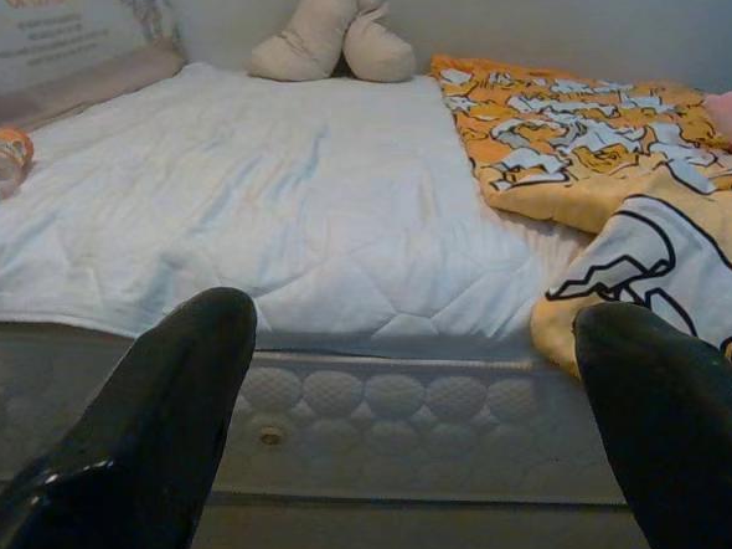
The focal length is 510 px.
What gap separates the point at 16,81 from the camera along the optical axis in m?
0.917

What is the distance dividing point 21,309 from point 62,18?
32.02 inches

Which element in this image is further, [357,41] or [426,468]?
[357,41]

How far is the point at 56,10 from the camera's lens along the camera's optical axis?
103.3cm

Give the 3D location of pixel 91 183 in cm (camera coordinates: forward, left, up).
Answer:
(69.6, 37.2, 12.3)

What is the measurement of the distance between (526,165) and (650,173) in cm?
22.4

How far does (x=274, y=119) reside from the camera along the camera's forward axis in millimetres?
1014

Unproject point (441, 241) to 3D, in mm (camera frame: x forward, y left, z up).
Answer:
(592, -88, 37)

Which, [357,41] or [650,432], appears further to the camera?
[357,41]

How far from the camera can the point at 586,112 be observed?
1.132m

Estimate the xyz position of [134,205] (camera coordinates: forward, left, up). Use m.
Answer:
(0.644, 0.290, 0.086)

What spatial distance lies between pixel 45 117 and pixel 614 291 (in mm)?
1020

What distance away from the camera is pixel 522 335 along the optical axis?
528mm

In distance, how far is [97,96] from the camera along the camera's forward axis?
1.128m

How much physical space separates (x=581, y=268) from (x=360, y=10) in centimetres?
116.5

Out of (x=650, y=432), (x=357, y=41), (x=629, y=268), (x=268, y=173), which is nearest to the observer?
(x=650, y=432)

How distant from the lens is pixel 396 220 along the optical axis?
2.081 ft

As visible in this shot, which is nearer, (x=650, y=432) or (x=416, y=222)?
(x=650, y=432)

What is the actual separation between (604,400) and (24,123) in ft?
3.615

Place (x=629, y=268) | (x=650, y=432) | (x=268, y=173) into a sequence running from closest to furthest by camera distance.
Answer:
(x=650, y=432) → (x=629, y=268) → (x=268, y=173)

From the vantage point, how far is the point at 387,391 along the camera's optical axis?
555 mm

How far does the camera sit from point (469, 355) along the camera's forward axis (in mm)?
539

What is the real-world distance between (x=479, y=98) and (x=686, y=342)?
4.124 ft
